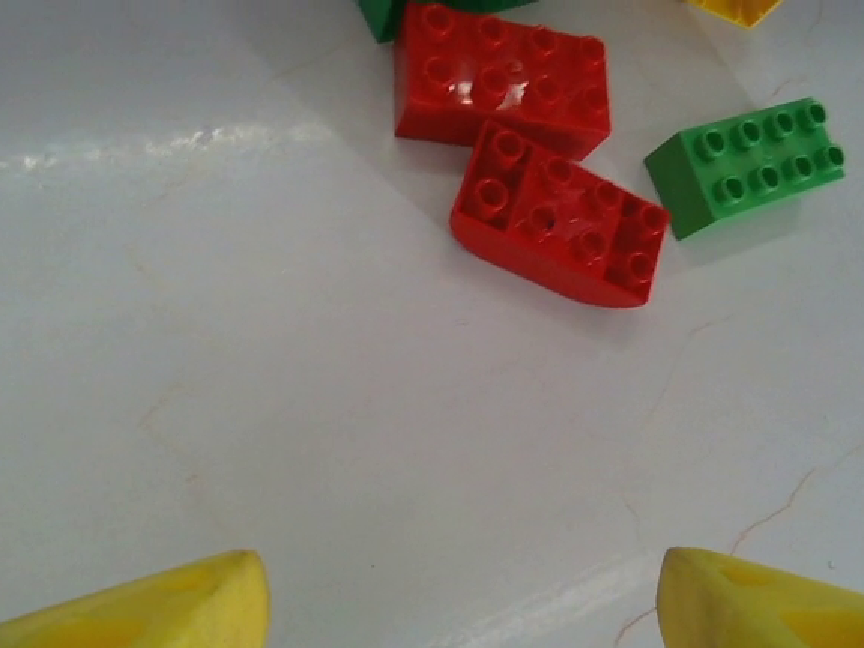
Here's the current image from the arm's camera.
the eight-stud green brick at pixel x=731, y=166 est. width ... 3 cm.
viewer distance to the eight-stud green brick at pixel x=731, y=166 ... 19 cm.
